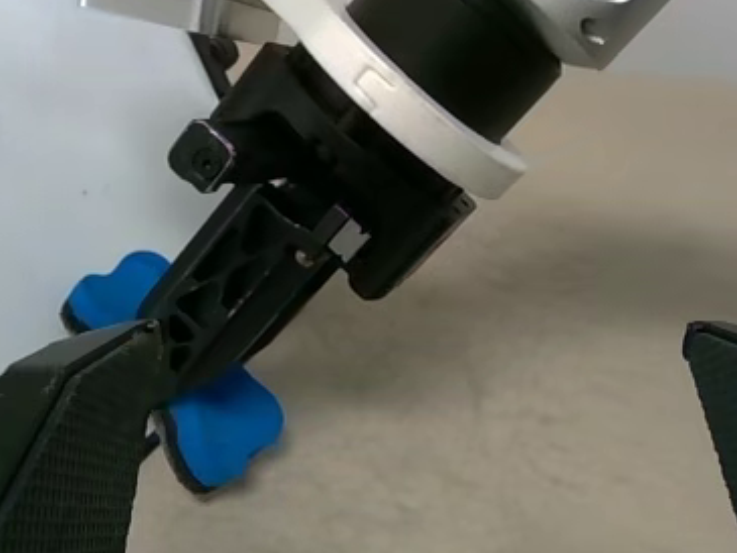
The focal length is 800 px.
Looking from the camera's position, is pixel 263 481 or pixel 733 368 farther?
pixel 263 481

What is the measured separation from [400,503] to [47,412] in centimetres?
15.7

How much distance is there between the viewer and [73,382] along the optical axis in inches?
2.91

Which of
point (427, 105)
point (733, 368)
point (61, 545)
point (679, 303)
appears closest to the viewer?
point (61, 545)

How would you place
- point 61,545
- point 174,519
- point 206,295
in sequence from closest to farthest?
point 61,545, point 206,295, point 174,519

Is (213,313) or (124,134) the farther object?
(124,134)

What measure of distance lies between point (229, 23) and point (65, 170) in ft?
0.262

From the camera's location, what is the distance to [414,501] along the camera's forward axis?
215 mm

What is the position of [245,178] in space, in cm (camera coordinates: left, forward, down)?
(2.6, 16.4, -2.0)

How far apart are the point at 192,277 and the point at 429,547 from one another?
9.0cm

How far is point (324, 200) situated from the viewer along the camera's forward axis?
0.580 ft

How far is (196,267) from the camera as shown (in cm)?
18.4

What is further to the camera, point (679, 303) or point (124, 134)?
point (679, 303)

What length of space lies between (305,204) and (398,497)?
8.9 cm

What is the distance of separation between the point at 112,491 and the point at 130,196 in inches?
6.98

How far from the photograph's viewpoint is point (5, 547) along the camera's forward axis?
0.196ft

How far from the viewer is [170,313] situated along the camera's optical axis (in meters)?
0.188

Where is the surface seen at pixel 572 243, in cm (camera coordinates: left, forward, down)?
(-8.4, 33.5, -1.4)

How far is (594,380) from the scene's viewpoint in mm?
254

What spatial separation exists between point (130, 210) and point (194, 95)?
53 mm

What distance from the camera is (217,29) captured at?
18.0cm

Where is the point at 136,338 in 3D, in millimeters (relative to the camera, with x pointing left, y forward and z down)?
(27, 93, 7)

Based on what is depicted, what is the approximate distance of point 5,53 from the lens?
226mm
